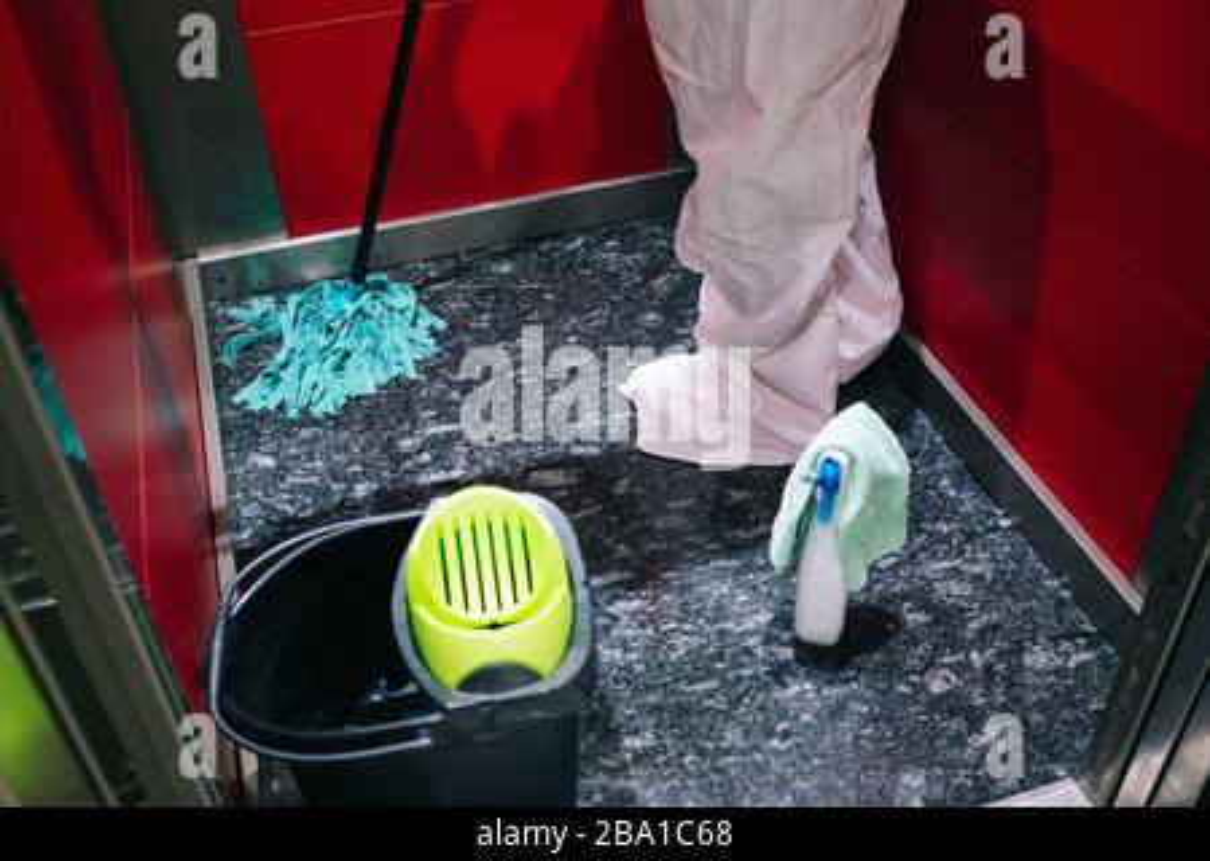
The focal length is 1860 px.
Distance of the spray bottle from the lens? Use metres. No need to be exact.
1.9 m
